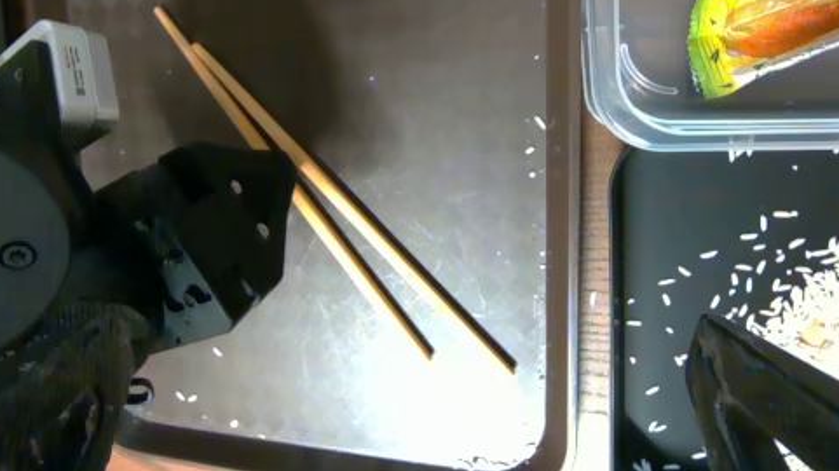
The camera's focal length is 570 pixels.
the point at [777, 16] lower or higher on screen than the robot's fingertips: Higher.
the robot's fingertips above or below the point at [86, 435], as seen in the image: Above.
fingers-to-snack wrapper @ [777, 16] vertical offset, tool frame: 1.2 inches up.
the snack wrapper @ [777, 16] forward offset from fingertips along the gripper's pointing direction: 5.9 inches.
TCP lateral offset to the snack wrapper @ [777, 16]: 5.7 inches to the right.
